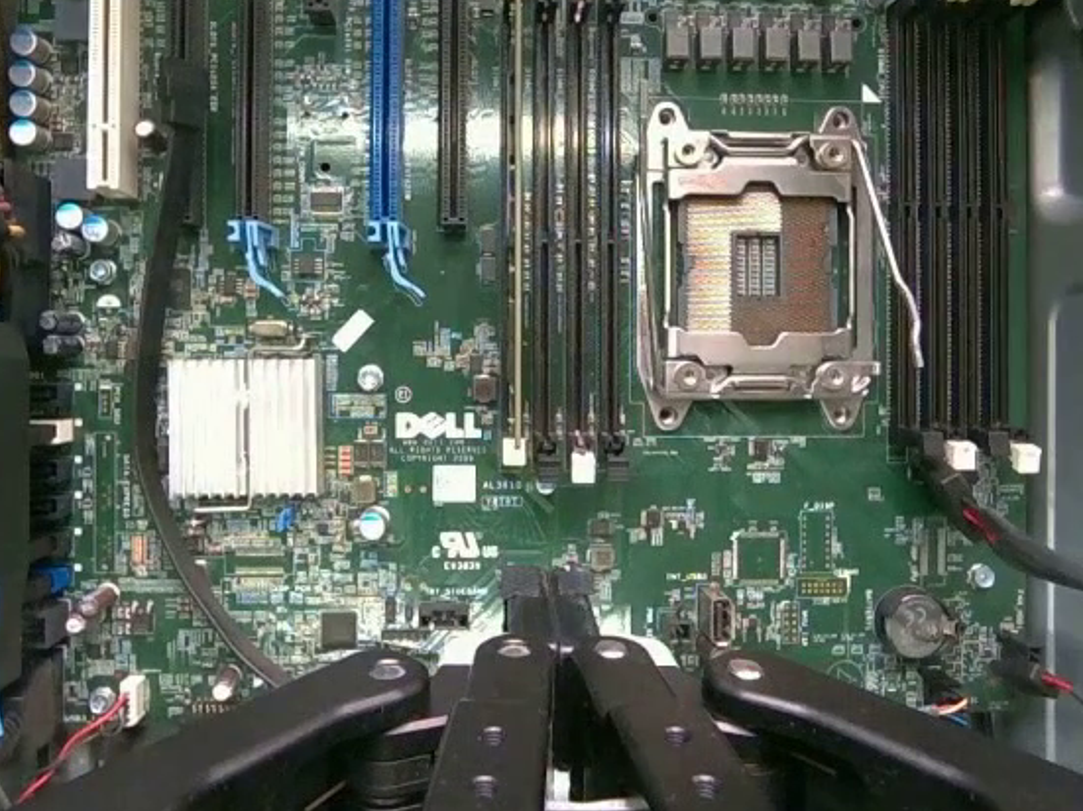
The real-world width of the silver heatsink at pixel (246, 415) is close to 4.6 cm.
